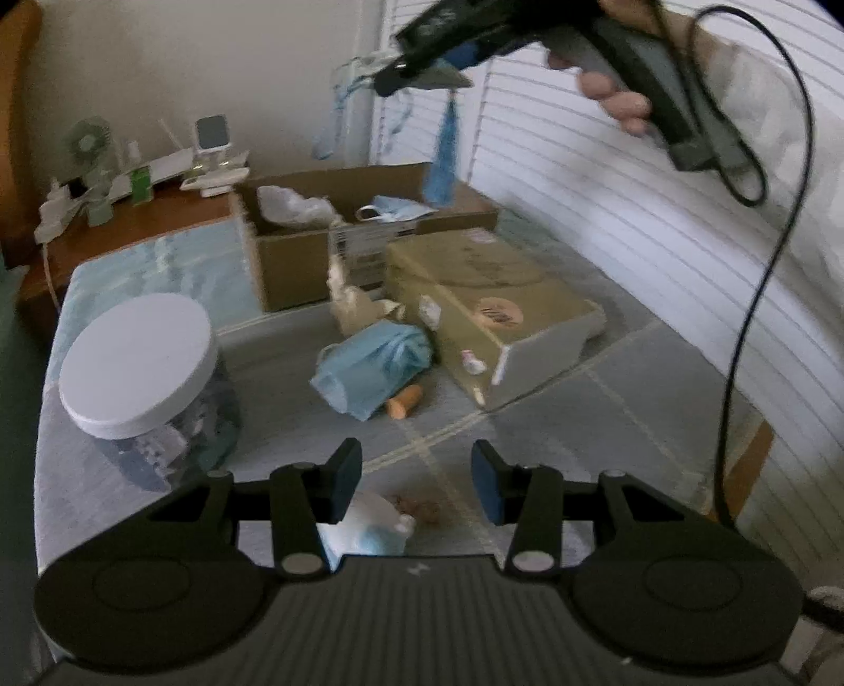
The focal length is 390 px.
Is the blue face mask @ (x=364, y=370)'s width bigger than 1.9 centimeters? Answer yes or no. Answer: yes
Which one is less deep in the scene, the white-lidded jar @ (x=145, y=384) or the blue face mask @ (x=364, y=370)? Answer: The white-lidded jar is nearer the lens.
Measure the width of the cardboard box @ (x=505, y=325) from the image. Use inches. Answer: Maybe 5.4 inches.
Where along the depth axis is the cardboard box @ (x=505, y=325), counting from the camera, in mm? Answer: Its depth is about 223 millimeters.
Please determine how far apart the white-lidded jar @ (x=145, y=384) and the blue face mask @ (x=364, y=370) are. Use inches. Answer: Just about 4.8 inches.
